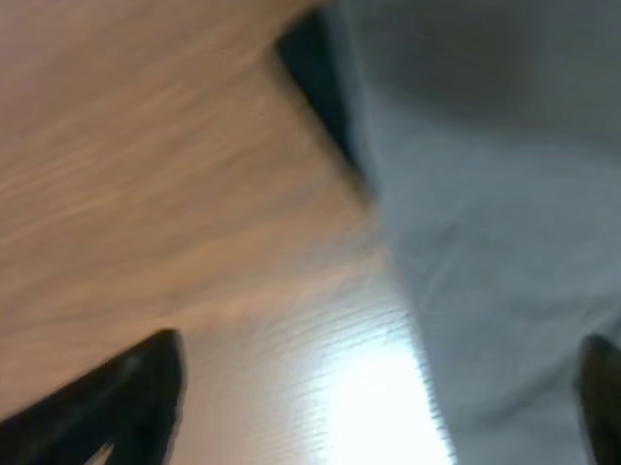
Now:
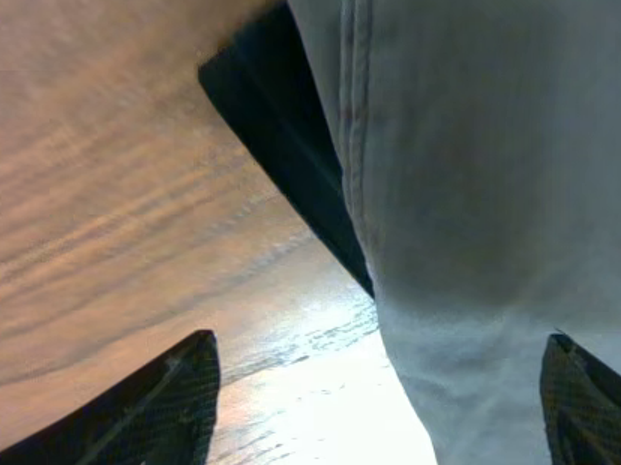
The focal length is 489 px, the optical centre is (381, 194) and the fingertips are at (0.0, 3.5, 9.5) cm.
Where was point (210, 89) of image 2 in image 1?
[285, 54]
